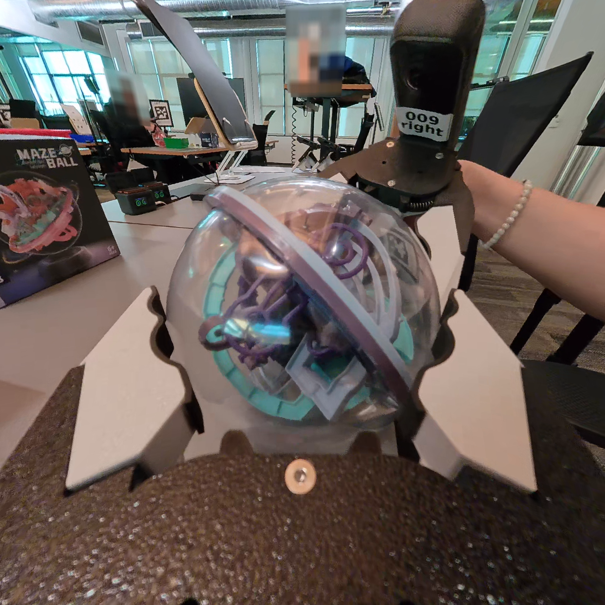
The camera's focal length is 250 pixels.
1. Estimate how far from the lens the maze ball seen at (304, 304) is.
0.095m
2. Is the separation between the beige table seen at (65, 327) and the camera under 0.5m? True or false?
true
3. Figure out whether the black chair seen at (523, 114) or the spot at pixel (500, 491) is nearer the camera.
the spot at pixel (500, 491)
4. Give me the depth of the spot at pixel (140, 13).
4.918m
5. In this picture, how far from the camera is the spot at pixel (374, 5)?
4.448m
